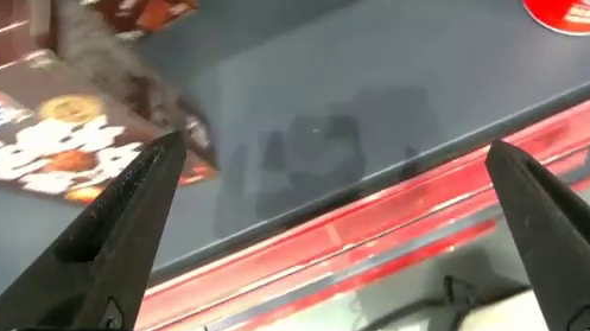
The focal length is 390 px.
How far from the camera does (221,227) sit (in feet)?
0.83

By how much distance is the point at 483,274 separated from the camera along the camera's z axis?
41.78 inches

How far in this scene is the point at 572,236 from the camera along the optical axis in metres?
0.09

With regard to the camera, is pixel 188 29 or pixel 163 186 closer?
pixel 163 186

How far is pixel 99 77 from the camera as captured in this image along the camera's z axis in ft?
0.50

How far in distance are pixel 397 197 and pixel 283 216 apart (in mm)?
74

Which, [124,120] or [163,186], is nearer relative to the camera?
[163,186]

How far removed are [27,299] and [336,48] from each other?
0.803 ft

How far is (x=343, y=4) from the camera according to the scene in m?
0.28

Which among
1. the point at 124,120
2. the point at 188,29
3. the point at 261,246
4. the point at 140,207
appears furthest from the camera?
the point at 188,29

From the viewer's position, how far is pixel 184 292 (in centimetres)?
25.2

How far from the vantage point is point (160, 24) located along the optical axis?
0.30 meters

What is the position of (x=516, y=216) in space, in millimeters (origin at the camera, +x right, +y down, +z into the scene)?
(63, 14, 108)

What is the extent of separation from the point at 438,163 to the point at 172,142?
0.18 m

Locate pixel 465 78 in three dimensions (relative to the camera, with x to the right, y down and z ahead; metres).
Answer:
(0.112, -0.057, 0.252)

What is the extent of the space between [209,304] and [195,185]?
3.13 inches

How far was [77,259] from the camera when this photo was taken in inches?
3.14

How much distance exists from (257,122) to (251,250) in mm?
87

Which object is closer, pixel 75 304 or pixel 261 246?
pixel 75 304

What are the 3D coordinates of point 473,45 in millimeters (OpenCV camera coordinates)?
(119, -80, 257)

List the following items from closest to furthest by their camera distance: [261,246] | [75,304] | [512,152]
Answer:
[75,304] → [512,152] → [261,246]

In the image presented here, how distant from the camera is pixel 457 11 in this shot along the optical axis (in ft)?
0.87

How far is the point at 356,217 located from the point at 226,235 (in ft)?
0.28
